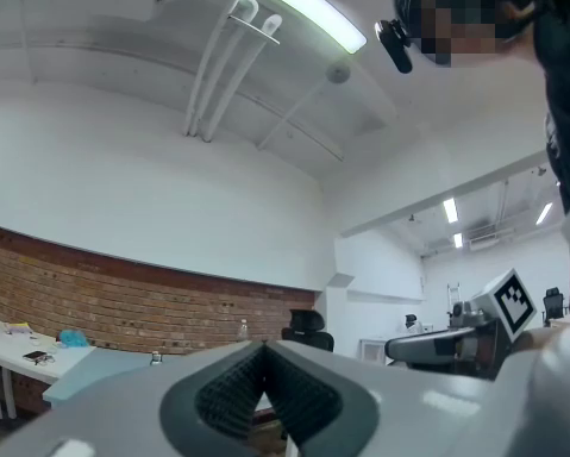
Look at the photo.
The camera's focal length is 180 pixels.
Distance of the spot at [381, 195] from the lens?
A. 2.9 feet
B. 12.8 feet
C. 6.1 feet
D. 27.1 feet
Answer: C
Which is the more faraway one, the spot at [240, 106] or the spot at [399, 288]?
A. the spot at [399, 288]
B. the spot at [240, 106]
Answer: A
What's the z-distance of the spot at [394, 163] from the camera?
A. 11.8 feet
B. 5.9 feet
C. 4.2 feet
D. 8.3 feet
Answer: B
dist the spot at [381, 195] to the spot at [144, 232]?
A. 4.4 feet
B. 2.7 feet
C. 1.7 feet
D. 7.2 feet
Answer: D
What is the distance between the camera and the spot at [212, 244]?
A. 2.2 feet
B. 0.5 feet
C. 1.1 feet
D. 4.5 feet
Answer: D
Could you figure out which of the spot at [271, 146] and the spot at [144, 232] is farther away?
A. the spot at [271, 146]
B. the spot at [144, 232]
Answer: A
